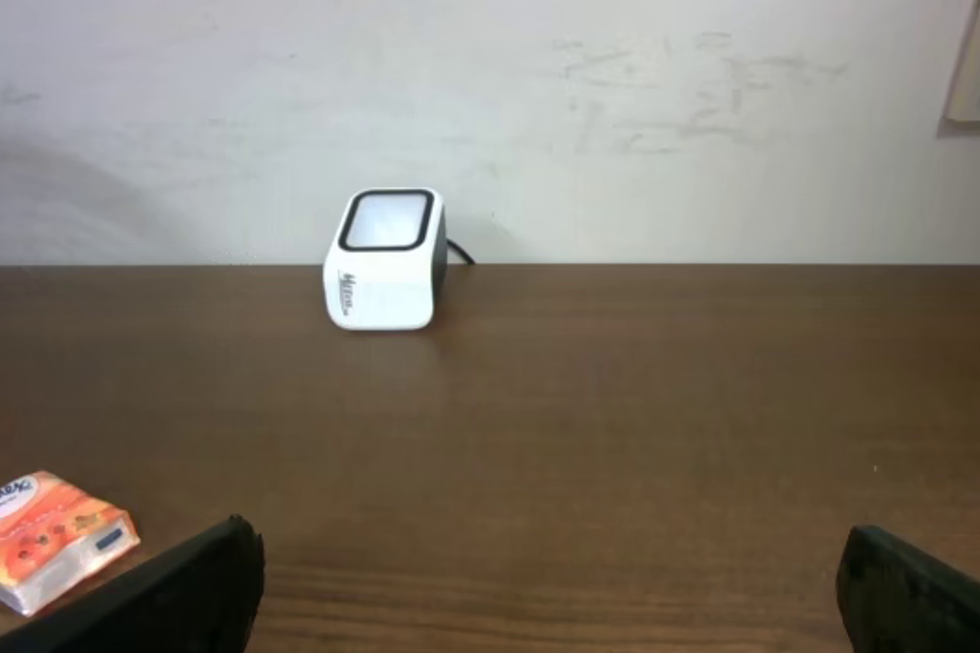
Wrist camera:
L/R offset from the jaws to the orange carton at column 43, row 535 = left by 0.243 m
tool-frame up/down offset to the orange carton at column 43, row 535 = down by 0.137 m
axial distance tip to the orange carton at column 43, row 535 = 0.146 m
